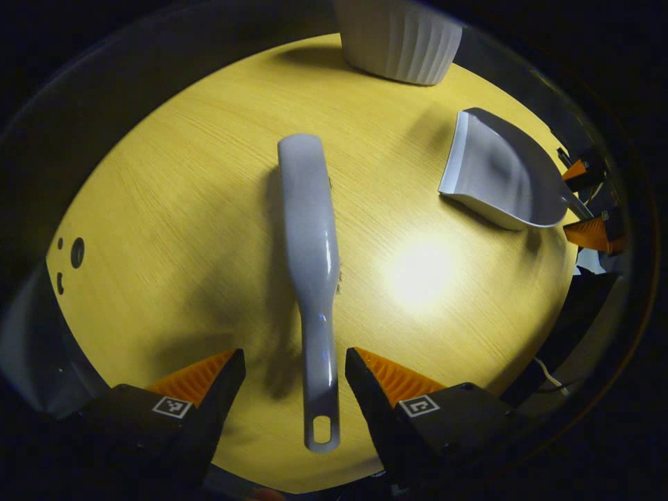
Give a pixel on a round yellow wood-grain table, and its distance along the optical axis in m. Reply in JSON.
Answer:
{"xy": [183, 209], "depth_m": 0.160}

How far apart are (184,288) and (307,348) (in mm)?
118

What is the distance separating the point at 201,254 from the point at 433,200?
0.698 feet

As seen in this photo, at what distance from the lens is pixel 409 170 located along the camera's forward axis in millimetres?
197

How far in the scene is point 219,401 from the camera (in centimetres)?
7.2

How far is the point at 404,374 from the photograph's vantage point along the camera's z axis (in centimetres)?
10.0

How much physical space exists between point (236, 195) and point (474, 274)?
0.756ft

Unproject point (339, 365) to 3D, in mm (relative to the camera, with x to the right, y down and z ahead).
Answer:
(8, 102, 153)

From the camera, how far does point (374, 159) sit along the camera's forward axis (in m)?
0.19

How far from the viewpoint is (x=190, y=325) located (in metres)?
0.14

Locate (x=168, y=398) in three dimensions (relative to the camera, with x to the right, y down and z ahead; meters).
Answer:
(-0.062, 0.069, 0.051)

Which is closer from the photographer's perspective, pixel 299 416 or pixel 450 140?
pixel 299 416

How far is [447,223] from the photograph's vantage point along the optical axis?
189 mm

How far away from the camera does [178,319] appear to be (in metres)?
0.14

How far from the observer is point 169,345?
0.447ft

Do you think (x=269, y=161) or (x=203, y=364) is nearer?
(x=203, y=364)

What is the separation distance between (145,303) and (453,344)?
11.10 inches
